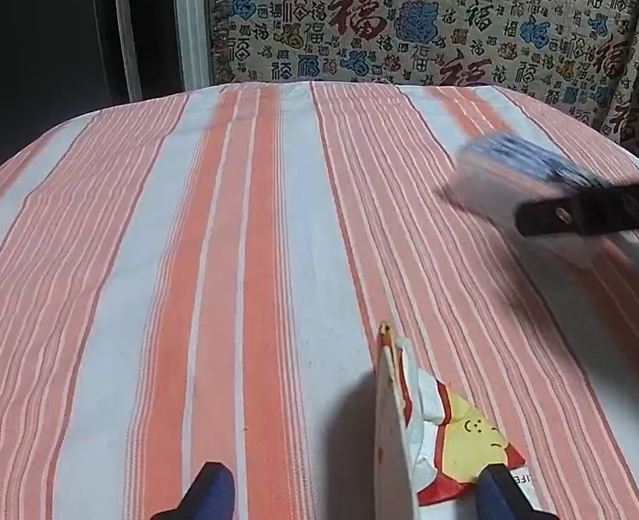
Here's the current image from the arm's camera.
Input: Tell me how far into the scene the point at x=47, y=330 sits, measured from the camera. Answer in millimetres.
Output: Roughly 166 mm from the viewpoint.
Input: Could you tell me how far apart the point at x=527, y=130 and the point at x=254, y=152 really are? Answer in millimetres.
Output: approx 231 mm
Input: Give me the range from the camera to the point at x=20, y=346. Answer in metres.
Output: The camera is 0.158 m from the point at x=20, y=346.
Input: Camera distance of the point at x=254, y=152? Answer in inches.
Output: Its depth is about 11.2 in.
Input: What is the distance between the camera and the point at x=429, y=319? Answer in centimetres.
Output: The camera is 17.0 cm from the point at x=429, y=319.
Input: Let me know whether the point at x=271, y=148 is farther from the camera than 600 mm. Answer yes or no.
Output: No.
